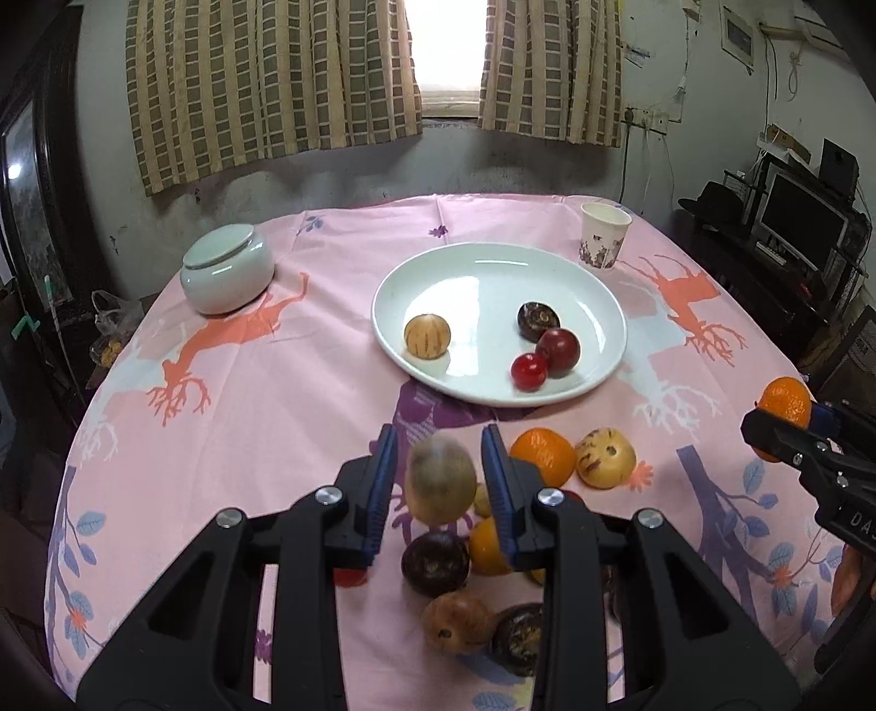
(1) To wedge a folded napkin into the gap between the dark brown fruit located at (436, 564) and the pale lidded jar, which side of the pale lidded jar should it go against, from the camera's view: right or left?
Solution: Right
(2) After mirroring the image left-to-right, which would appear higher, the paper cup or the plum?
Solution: The paper cup
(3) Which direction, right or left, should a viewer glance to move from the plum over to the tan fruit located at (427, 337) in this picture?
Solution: Left
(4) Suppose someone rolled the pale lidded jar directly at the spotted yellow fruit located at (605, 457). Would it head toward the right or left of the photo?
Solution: Right
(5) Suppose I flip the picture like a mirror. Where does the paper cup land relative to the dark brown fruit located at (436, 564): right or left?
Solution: Left
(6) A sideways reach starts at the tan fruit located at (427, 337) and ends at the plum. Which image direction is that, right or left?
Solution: Right
